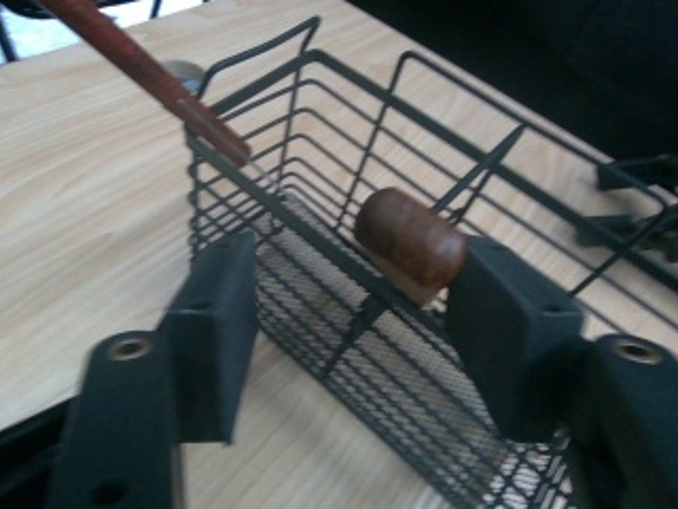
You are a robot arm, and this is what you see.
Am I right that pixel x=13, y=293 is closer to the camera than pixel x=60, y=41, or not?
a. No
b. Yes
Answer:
b. Yes
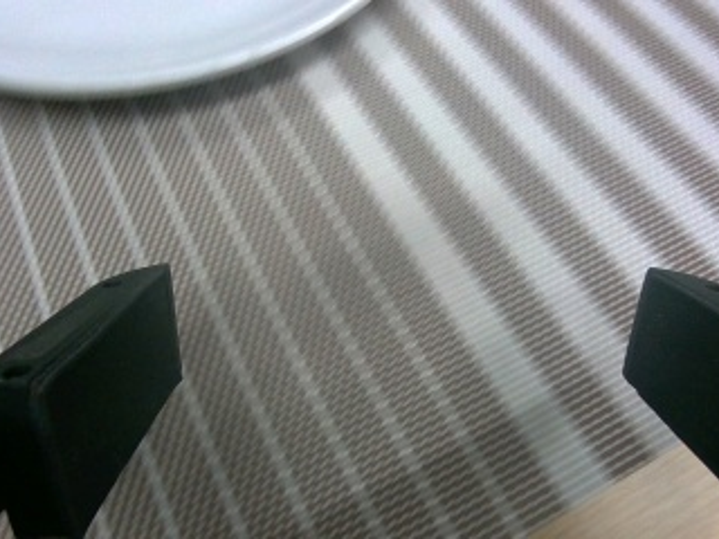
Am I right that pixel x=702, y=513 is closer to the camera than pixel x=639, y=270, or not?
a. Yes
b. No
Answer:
a. Yes
